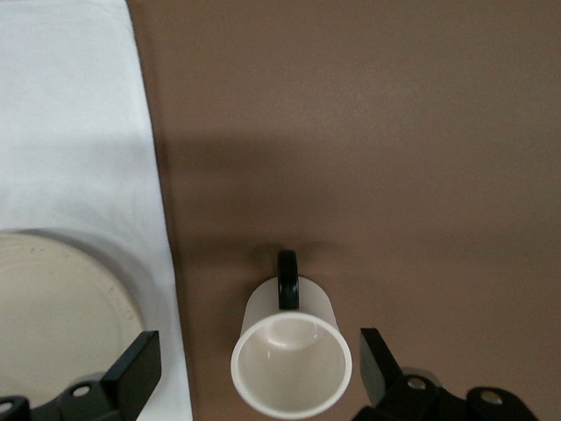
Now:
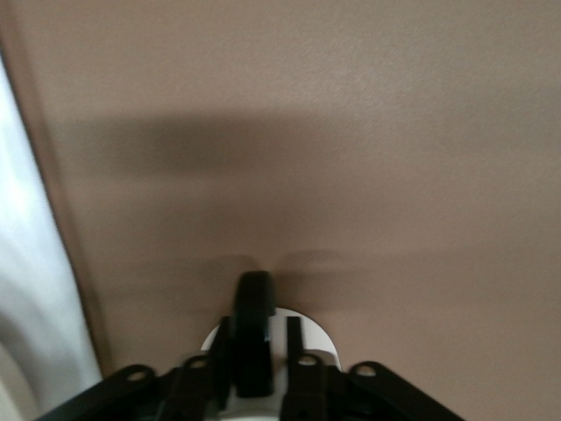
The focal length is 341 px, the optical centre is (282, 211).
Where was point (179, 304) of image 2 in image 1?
[236, 273]
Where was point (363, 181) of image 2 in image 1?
[347, 206]
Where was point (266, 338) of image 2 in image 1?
[295, 279]
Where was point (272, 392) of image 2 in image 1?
[297, 305]
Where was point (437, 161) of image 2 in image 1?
[388, 197]
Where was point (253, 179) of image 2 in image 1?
[286, 201]
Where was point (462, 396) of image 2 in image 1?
[404, 340]
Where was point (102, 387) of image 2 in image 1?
on the gripper
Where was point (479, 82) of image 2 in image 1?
[411, 155]
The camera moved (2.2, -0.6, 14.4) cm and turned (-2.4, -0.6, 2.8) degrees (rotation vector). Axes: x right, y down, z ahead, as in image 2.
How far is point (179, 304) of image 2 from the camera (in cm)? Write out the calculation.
Same point in image 1: (236, 273)
Lens distortion: small
Without the rotation = (236, 273) rotated by (2.4, 0.6, -2.8) degrees = (243, 260)
Shift in x = 243 - 179 = 64 px
Pixels from centre = 243 - 282 = -39 px
Depth = (focal length * move right - pixels from centre * move ahead) / shift = (341 * 2.2 - (-39) * 14.4) / 64 = (750.2 - (-561.6)) / 64 = 1311.8 / 64 = 20.5 cm
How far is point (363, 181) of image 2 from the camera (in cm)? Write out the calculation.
Same point in image 1: (347, 206)
Lens distortion: small
Without the rotation = (347, 206) rotated by (2.4, 0.6, -2.8) degrees = (350, 188)
Shift in x = 350 - 363 = -13 px
Pixels from centre = 350 - 282 = 68 px
Depth = (focal length * move right - pixels from centre * move ahead) / shift = (341 * 2.2 - 68 * 14.4) / (-13) = (750.2 - 979.2) / (-13) = -229 / (-13) = 17.6 cm
